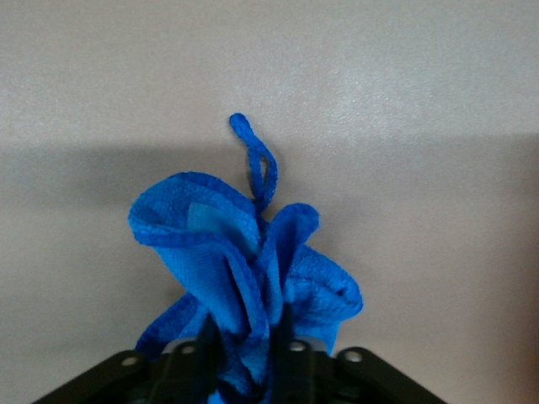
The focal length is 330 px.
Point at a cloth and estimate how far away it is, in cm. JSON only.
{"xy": [242, 265], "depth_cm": 12.1}
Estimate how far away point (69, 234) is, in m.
0.16
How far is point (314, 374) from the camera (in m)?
0.10
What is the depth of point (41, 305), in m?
0.17
